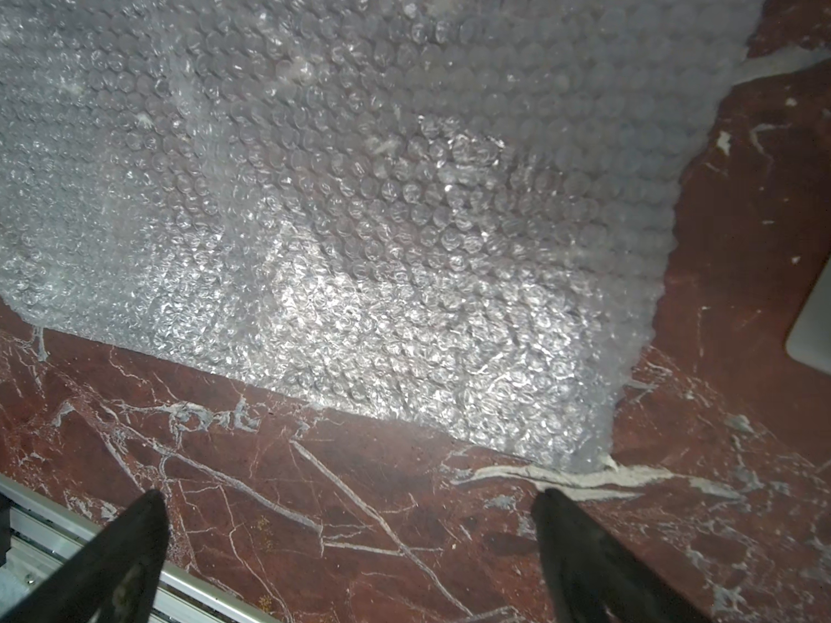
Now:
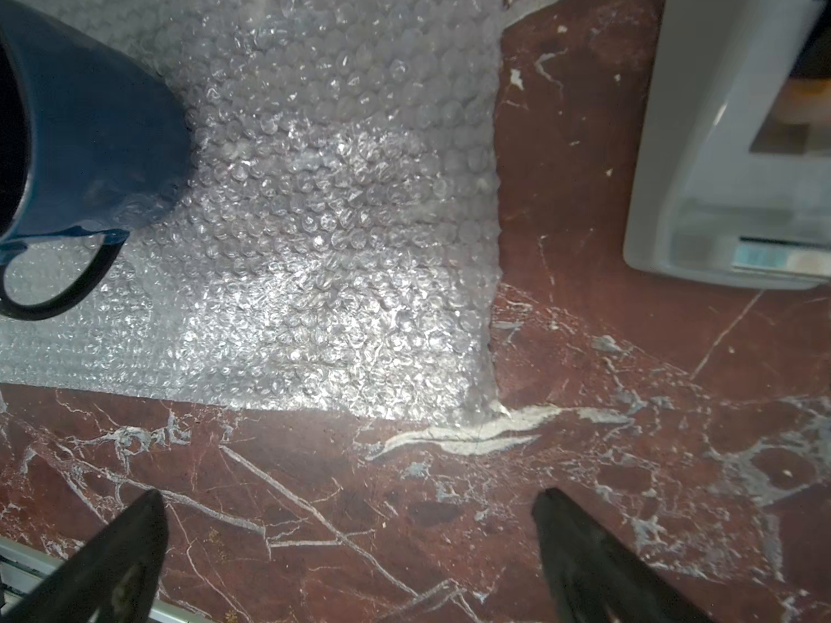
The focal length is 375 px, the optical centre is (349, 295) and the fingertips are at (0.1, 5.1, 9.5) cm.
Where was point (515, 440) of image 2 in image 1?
[615, 493]
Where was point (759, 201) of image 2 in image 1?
out of view
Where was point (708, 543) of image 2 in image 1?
[784, 620]
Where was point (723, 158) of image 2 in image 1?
out of view
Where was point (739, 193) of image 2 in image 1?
out of view
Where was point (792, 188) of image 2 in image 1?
out of view
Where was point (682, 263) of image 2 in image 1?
out of view
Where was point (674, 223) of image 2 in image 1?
out of view
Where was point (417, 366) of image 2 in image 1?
[536, 407]
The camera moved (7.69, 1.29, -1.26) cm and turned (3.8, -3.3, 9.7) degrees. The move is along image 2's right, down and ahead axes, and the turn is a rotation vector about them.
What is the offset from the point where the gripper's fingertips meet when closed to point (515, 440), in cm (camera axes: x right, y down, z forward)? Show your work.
In image 1: (615, 493)
Lens distortion: small
With the camera's turn undone = (615, 493) rotated by (-3.8, 3.3, -9.7) degrees = (694, 482)
Disparity in x = 694 − 515 = 179 px
Pixels from centre = 694 − 349 = 345 px
Depth = (focal length × move right − pixels from centre × move ahead) ÷ disparity = (375 × 7.69 − 345 × (-1.26)) ÷ 179 = (2883.75 − (-434.7)) ÷ 179 = 3318.45 ÷ 179 = 18.5 cm
Right of the camera ≈ 8.2 cm
Down from the camera ≈ 6.7 cm
From the fingertips = (right, down, depth) − fingertips = (8.2, 6.7, 18.5) − (0.1, 5.1, 9.5) = (8.1, 1.6, 9.0) cm
Would closing now pinch that exact spot? no
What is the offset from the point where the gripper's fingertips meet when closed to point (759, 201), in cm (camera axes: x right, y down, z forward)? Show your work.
In image 1: out of view, so can't triangulate
Estimated depth ≈ 11.9 cm
Right of the camera ≈ 13.1 cm
Down from the camera ≈ -2.8 cm
From the fingertips = (right, down, depth) − fingertips = (13.1, -2.8, 11.9) − (0.1, 5.1, 9.5) = (13.0, -7.9, 2.4) cm
Would closing now pinch that exact spot? no
